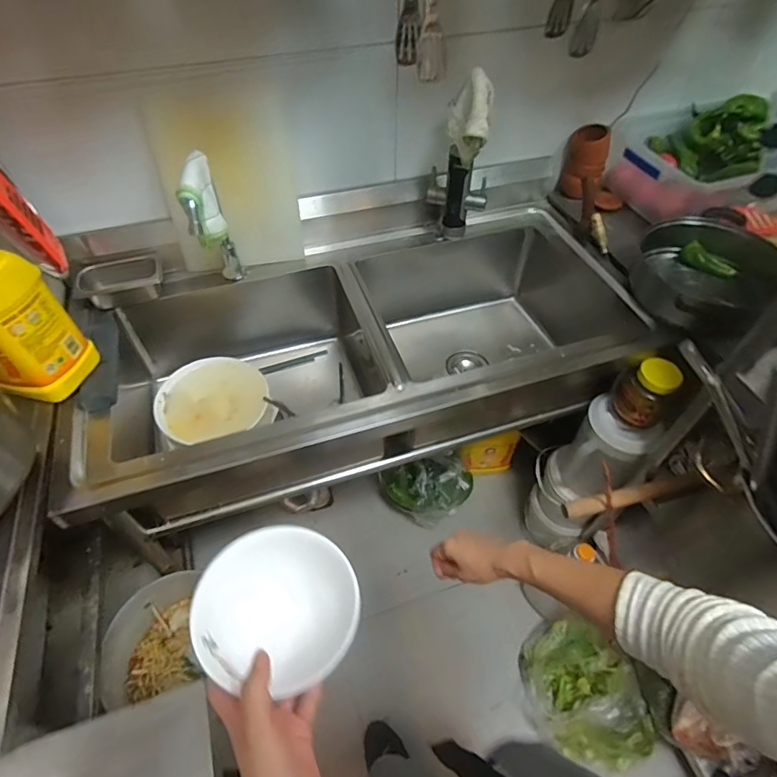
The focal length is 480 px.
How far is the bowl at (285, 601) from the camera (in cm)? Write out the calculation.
Edge pixels: (274, 526), (274, 700)
Actual span ≈ 16.5 cm
Span in pixels = 700 - 526 = 174 px
Depth = focal length * actual span / span in pixels = 480 * 16.5 / 174 = 45.5 cm
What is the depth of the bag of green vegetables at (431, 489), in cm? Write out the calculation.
Edge pixels: (386, 503), (473, 476)
Actual span ≈ 26.6 cm
Span in pixels = sqrt((473 - 386)^2 + (503 - 476)^2) = 91 px
Depth = focal length * actual span / span in pixels = 480 * 26.6 / 91 = 140.3 cm
